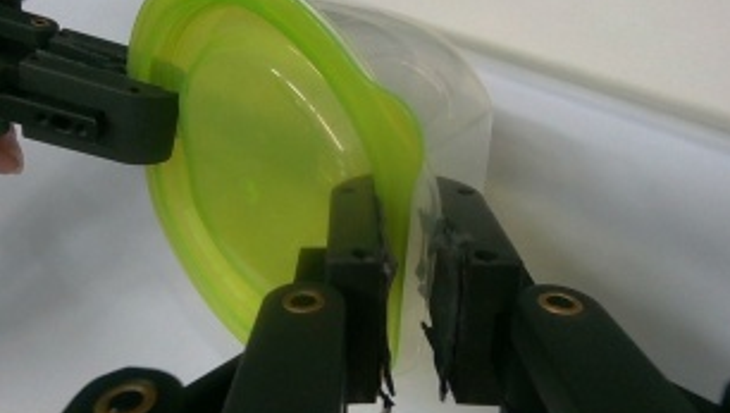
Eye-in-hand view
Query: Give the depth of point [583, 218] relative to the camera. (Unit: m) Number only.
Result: 0.17
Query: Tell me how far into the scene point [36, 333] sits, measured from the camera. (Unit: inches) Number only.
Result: 9
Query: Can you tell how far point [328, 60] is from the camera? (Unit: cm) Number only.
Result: 10
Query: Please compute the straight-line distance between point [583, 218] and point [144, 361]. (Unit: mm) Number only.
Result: 171
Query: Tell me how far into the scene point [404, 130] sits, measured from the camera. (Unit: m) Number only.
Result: 0.10
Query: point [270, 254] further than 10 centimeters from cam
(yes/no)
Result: Yes.
